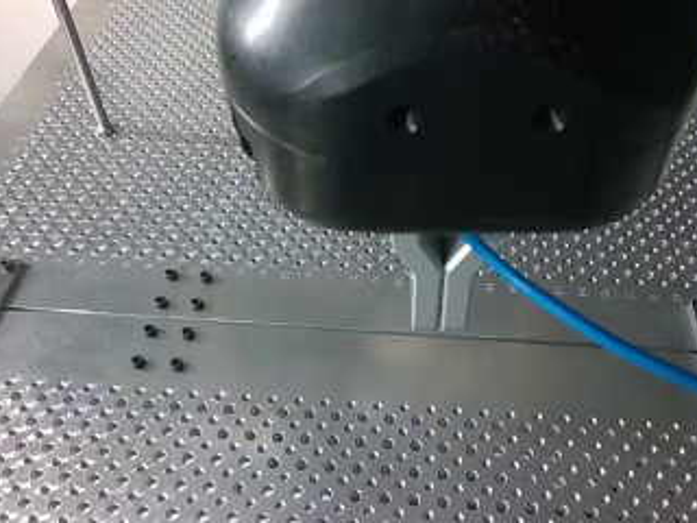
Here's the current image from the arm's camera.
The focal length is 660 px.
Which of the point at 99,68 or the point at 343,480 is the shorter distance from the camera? The point at 343,480.
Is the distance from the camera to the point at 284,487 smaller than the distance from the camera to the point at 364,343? Yes.
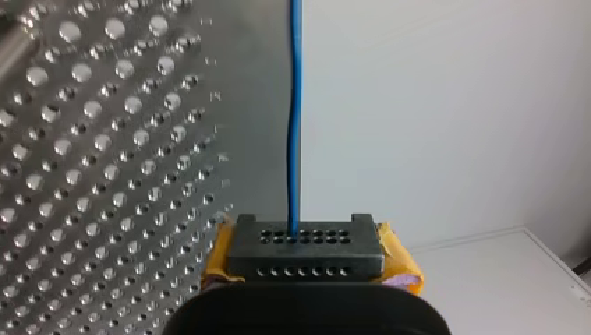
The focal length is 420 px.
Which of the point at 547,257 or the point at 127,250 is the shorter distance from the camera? The point at 127,250.
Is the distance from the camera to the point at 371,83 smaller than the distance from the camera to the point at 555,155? Yes.
